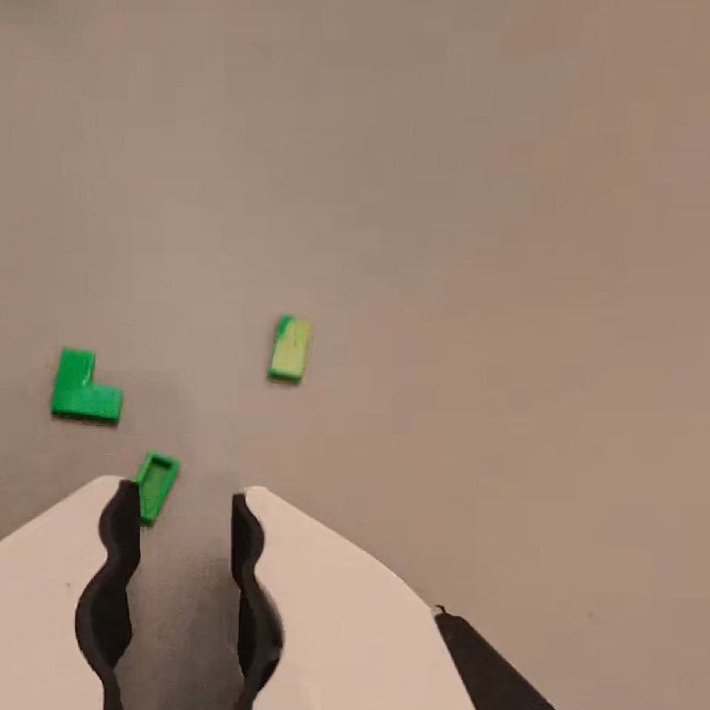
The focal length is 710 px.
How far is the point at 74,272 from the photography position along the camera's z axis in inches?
6.97

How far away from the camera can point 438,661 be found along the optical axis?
8.5 centimetres

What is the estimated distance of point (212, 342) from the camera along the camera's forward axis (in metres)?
0.177

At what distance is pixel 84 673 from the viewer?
0.236 feet

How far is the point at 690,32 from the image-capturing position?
26.4cm

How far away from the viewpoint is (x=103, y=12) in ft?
0.718

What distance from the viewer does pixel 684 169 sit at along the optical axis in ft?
0.782

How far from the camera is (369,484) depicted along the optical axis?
16.9 cm
